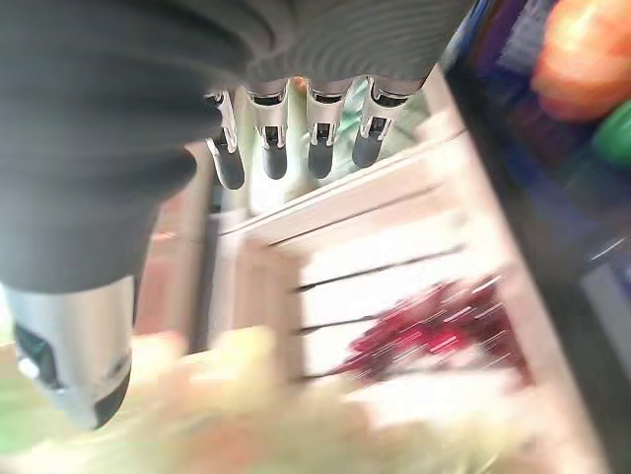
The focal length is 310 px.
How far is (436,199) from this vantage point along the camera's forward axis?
440 millimetres

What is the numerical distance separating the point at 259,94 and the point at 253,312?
0.386 m

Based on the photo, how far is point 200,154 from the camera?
578 mm

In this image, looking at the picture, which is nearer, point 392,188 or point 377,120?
point 377,120

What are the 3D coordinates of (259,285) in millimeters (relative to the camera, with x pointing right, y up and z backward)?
(-69, -52, -504)

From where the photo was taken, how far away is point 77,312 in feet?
0.195

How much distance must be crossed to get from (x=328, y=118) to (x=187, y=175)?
10.0 cm

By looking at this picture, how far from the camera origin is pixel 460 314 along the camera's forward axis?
0.336 meters

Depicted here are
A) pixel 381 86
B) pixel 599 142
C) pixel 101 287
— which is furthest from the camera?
pixel 599 142

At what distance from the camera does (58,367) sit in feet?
0.208

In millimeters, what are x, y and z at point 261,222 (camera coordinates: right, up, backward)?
(-65, 50, -500)

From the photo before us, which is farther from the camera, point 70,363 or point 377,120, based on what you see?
point 377,120

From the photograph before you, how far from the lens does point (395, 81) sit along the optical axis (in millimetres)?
103

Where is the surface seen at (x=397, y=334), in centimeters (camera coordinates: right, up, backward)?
(12.1, -10.2, -39.6)

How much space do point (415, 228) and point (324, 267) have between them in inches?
6.65

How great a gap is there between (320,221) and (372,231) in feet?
0.292

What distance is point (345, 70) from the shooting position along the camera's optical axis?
82 mm

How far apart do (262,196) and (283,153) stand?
36.8cm

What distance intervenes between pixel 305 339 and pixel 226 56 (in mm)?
502

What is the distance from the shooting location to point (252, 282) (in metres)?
0.497

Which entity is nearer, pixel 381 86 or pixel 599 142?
pixel 381 86

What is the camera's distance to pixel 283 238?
0.541 metres

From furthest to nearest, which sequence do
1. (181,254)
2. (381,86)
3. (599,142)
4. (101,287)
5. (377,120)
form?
(181,254), (599,142), (377,120), (381,86), (101,287)
